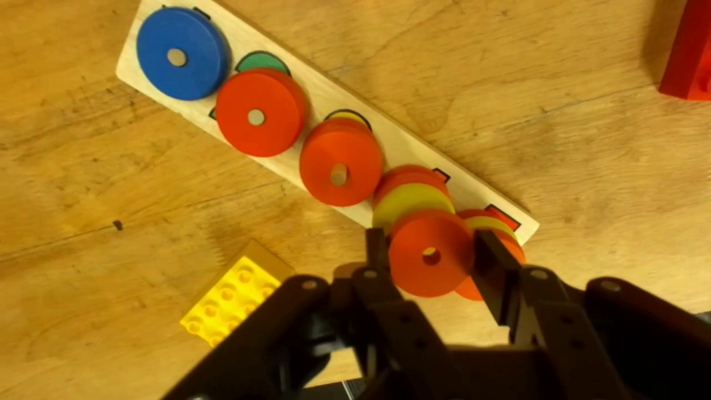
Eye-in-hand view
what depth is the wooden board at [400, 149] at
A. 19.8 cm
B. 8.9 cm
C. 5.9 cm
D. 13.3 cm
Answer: A
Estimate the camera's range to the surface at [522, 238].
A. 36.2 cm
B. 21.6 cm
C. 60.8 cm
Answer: B
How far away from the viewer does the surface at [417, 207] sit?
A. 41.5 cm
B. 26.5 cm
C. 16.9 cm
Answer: C
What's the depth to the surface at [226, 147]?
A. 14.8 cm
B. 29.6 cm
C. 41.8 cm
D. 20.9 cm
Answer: D
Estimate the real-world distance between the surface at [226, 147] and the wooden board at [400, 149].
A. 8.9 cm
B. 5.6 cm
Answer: A
